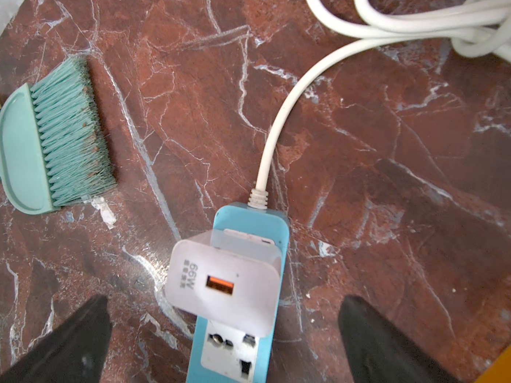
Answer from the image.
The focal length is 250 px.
Suppose a depth-based mist overlay is applied to the picture. Which of the teal power strip or the white plug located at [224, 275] would be hidden more by the mist?
=> the teal power strip
Suppose the white plug were placed in the teal power strip's spot. Would it appear smaller in the camera image than it does now?
=> yes
